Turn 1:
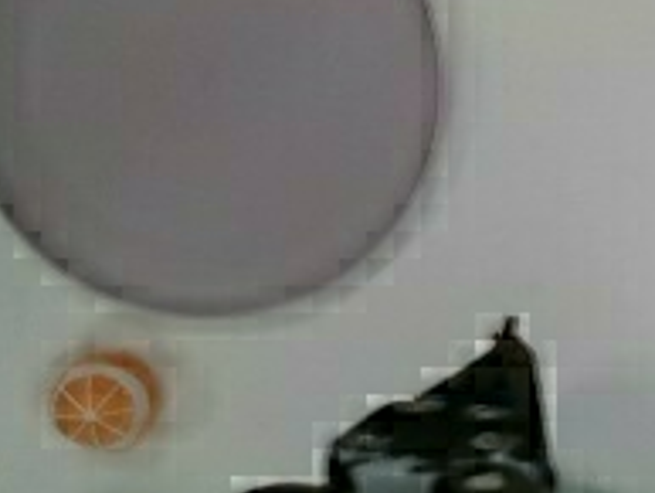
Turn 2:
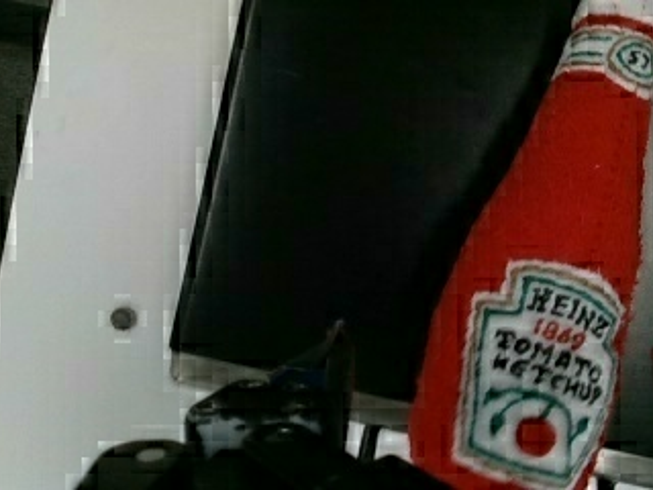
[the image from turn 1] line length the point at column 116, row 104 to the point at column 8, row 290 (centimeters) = 12
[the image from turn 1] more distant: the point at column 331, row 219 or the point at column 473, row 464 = point at column 331, row 219
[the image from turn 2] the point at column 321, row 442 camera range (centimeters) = 10
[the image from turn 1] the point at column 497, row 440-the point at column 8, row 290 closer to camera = point at column 497, row 440
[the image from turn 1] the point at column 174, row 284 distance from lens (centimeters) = 55
